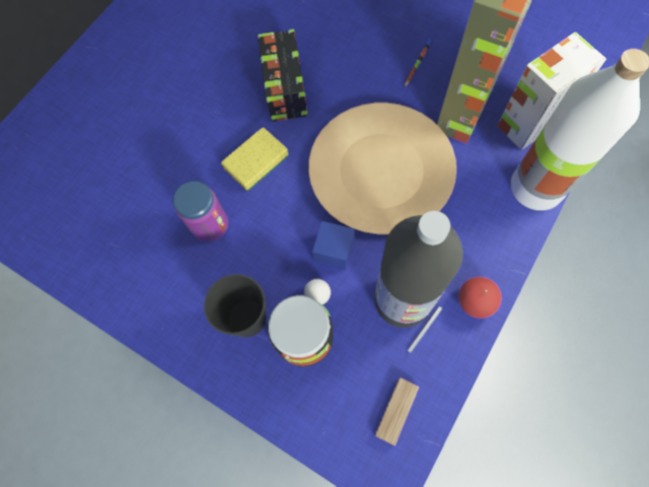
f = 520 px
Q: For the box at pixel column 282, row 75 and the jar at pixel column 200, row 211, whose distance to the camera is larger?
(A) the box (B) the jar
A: A
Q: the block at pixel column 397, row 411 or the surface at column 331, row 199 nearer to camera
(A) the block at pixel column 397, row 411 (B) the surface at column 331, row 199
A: A
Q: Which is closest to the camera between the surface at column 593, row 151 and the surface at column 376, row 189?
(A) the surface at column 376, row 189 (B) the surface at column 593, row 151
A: B
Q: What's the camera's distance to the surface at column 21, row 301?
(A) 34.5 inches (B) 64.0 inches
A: B
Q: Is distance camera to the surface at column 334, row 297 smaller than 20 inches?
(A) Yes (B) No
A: B
